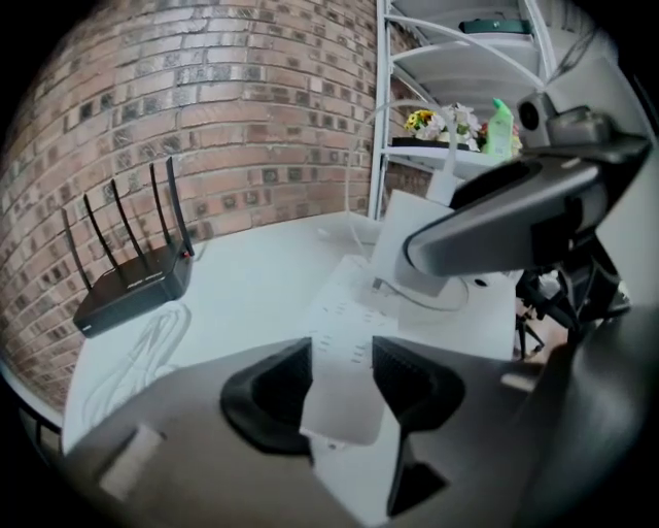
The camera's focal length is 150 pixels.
From this vantage point, how far off is the charger located at (397, 229)? Give it in centimetres.
8.3 centimeters
I want to know how far pixel (400, 225) is from the camera. Give it in centimetres.
8.1 centimeters
What is the depth value of pixel (266, 315)? Give it in centimetres.
17.7 centimeters
Could you estimate how far pixel (245, 333) is from the camera? Give it in centimetres.
15.1 centimeters
So how far away from us is pixel (402, 245) in this picture? Give it in centimetres.
8.4 centimeters
